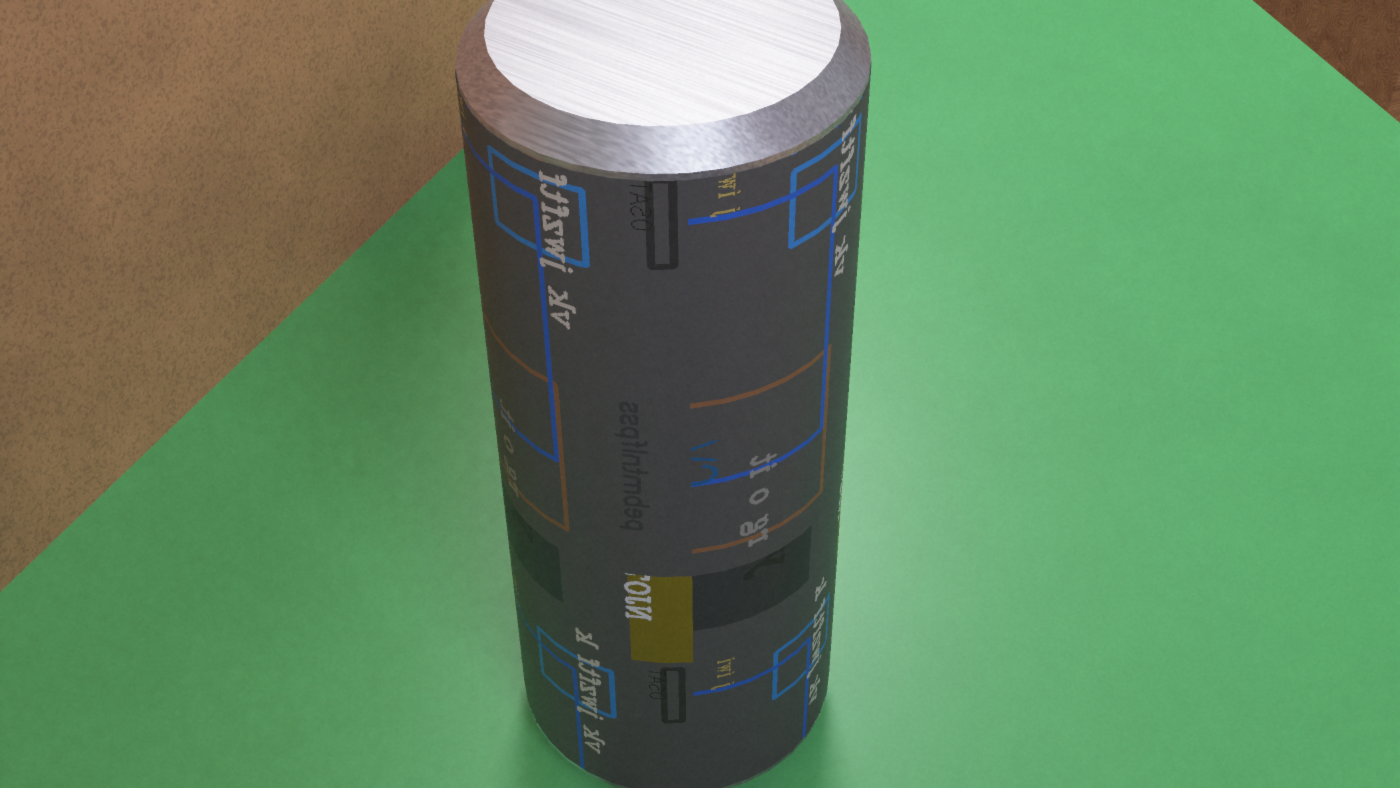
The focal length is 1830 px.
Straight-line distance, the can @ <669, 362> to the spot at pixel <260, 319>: 177 mm.
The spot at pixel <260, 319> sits 386 mm from the camera.
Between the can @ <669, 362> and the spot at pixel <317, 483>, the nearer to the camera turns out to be the can @ <669, 362>.
